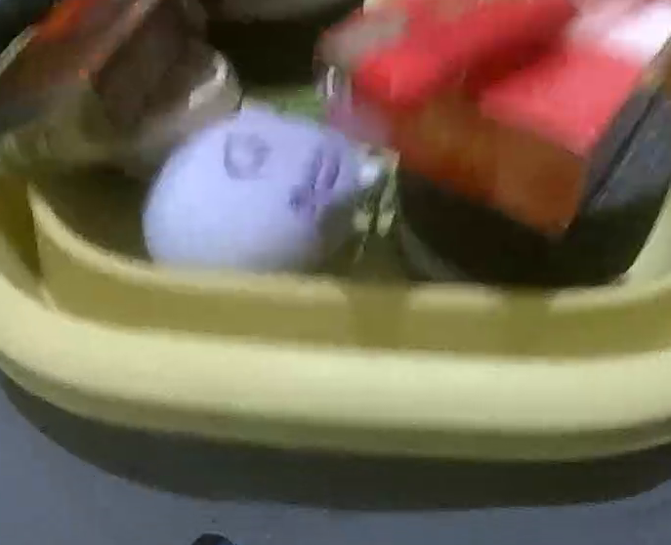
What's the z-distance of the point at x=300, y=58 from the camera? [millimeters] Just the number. 234
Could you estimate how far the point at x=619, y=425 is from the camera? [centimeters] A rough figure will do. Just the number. 11
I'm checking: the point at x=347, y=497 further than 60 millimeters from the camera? yes
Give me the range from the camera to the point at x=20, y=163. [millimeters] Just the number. 166
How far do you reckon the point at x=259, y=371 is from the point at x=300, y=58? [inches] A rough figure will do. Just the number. 6
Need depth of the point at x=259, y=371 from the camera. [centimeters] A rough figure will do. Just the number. 12
